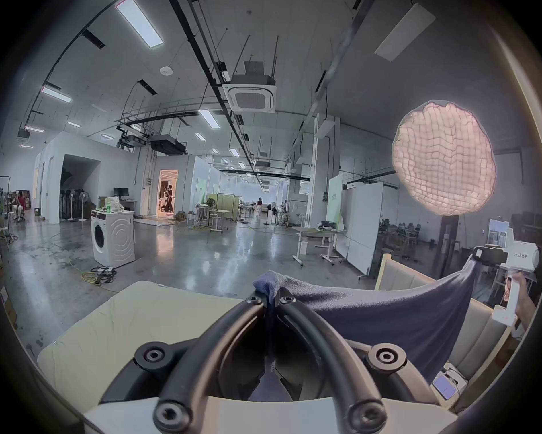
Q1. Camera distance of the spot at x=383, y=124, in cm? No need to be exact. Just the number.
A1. 485

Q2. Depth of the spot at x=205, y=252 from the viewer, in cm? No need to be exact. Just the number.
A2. 331

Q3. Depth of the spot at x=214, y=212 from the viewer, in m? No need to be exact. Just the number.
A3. 5.92

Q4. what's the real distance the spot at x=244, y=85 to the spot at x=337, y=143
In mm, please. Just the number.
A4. 4696

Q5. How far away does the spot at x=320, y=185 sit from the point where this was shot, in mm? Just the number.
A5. 5884

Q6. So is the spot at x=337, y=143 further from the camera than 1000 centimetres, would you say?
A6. No

